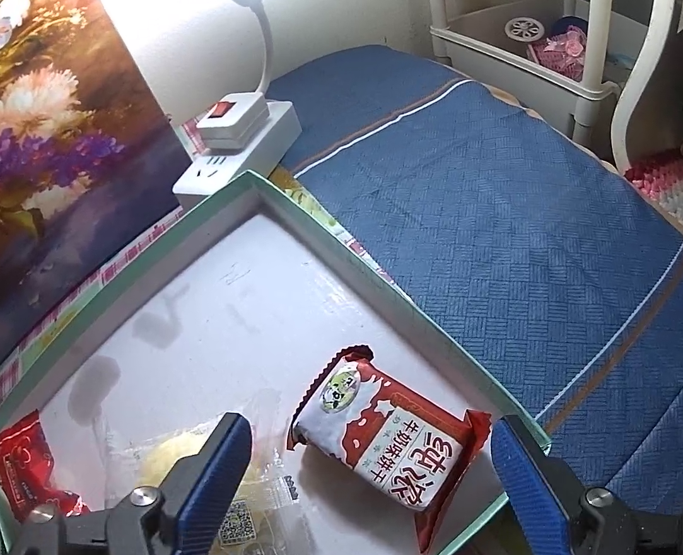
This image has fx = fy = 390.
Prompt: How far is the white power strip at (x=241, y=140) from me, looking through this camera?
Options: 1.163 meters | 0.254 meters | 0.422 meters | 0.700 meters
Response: 0.254 meters

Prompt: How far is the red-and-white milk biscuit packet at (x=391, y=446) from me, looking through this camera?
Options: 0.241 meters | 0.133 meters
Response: 0.133 meters

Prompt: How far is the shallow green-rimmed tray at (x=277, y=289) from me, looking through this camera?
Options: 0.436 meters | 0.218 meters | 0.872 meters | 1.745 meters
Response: 0.218 meters

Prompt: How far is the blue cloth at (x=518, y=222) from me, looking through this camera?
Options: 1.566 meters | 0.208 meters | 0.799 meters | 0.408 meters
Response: 0.208 meters

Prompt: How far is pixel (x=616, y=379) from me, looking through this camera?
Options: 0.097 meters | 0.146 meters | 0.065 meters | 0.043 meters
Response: 0.146 meters

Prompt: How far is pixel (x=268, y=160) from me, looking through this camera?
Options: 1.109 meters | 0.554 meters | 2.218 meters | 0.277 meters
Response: 0.277 meters

